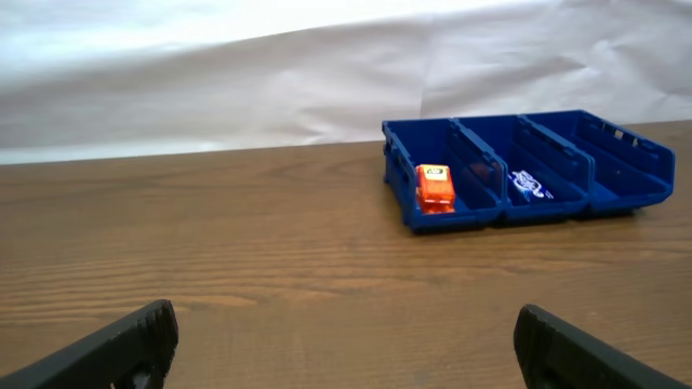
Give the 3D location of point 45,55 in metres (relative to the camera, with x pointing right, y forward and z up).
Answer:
(-0.440, 0.522, 0.211)

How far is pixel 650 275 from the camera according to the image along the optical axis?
1.109 feet

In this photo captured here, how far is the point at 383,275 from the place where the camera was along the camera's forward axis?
35.0cm

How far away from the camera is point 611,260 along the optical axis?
357 millimetres

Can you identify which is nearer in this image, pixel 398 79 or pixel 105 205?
pixel 105 205

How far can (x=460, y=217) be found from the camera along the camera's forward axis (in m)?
0.38

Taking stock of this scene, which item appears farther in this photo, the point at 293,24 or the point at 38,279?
the point at 293,24

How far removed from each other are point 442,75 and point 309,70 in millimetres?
219

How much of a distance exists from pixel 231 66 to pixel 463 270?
44.9 cm

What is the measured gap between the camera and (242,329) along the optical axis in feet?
0.98

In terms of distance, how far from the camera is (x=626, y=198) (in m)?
0.40

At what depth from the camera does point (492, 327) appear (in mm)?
293

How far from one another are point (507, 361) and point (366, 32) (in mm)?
470

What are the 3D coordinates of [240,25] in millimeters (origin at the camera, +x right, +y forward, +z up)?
(-146, 520, 254)

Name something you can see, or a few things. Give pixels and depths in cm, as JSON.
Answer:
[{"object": "tray", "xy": [519, 205], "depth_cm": 38.1}]

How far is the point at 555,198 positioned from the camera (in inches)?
16.76

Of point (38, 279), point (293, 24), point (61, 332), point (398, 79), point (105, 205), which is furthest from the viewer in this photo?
point (398, 79)

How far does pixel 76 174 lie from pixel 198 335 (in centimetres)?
42.8
